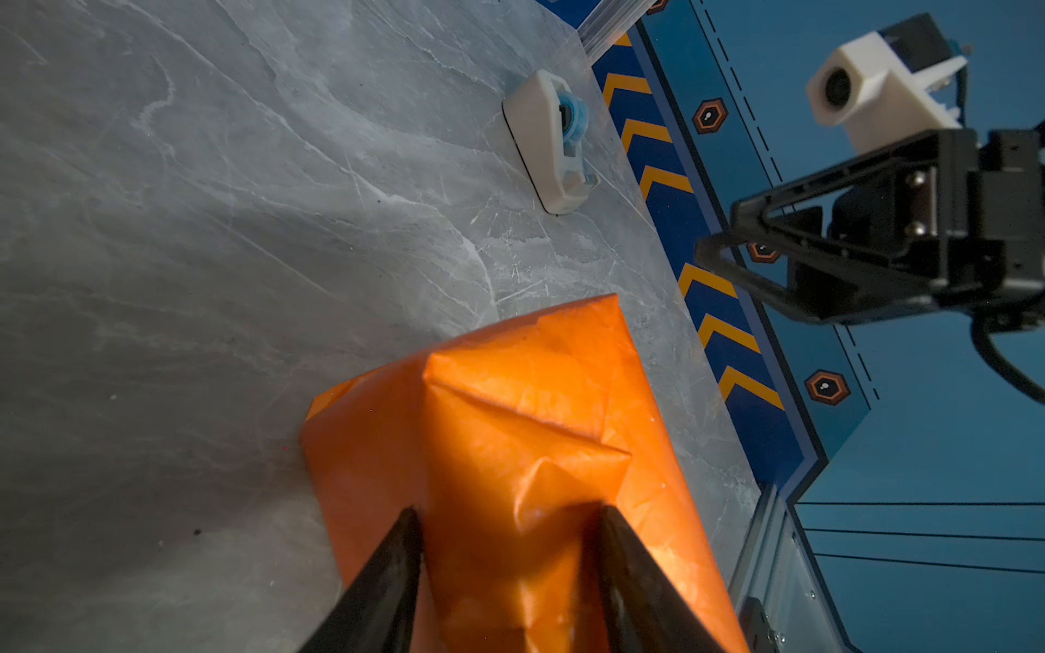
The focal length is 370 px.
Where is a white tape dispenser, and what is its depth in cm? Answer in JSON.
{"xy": [551, 142], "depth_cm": 34.0}
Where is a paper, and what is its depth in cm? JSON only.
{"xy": [509, 430], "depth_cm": 8.0}
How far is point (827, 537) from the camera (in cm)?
52.9
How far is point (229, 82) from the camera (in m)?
0.195
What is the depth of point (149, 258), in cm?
15.2
